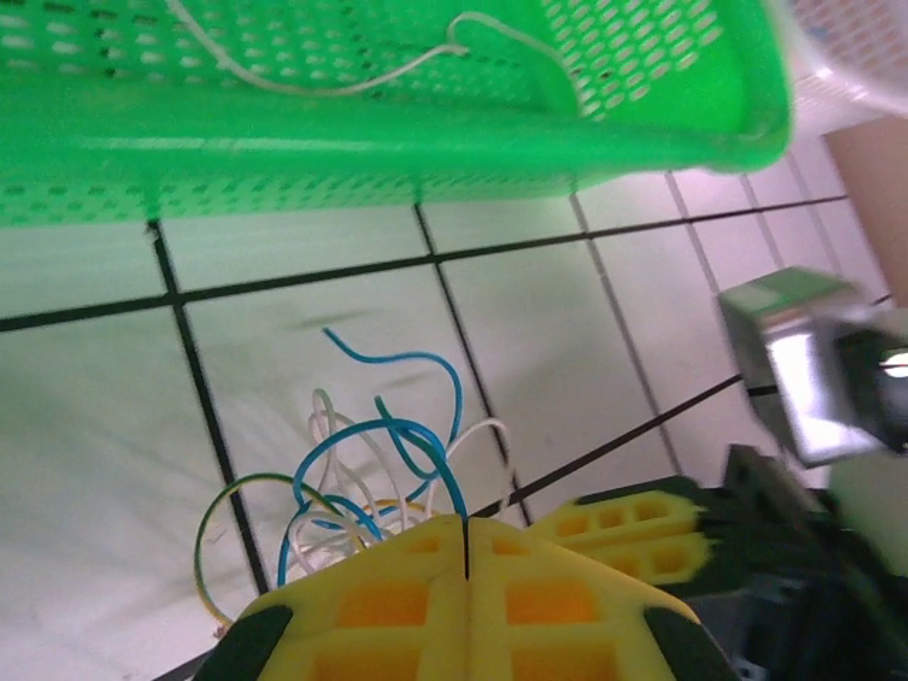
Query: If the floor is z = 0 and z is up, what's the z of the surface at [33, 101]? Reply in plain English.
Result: The surface at [33, 101] is 9.7 centimetres above the floor.
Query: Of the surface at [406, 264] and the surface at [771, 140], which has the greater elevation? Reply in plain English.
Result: Of the surface at [406, 264] and the surface at [771, 140], the surface at [771, 140] is higher.
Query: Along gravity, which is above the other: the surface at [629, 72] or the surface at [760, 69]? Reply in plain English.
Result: Of the surface at [629, 72] and the surface at [760, 69], the surface at [760, 69] is higher.
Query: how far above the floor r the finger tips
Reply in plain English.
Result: The fingertips are 9.3 centimetres off the floor.
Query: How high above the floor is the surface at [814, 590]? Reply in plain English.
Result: Relative to the floor, the height of the surface at [814, 590] is 10.6 centimetres.
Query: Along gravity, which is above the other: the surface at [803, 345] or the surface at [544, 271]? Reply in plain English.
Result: Of the surface at [803, 345] and the surface at [544, 271], the surface at [803, 345] is higher.
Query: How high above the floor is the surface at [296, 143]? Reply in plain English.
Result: The surface at [296, 143] is 9.7 centimetres above the floor.
